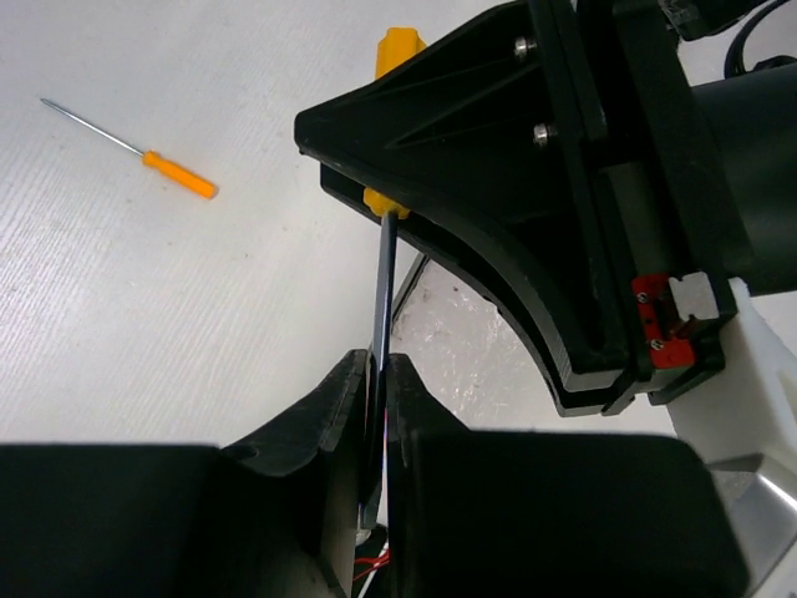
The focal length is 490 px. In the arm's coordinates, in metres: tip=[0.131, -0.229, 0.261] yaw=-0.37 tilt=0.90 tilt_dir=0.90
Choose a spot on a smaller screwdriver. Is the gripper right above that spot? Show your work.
Smaller screwdriver: pixel (169, 168)
Spot straight below the gripper: (375, 362)
Error right in the image ~ -0.076 m
Error up in the image ~ 0.106 m
Image right, in the arm's axes = (cos(yaw), sin(yaw)) = (cos(-0.37), sin(-0.37)) = (0.932, -0.362)
Image up, in the arm's axes = (-sin(yaw), cos(yaw)) = (0.362, 0.932)
Move = error right * image right + error up * image up = -0.076 * (0.932, -0.362) + 0.106 * (0.362, 0.932) = (-0.032, 0.126) m
New position = tip + move = (0.131, -0.229) + (-0.032, 0.126) = (0.099, -0.103) m
Distance to move = sqrt((-0.032)**2 + 0.126**2) = 0.130 m
Lined up (within 0.02 m)? 0.130 >= 0.02, so no
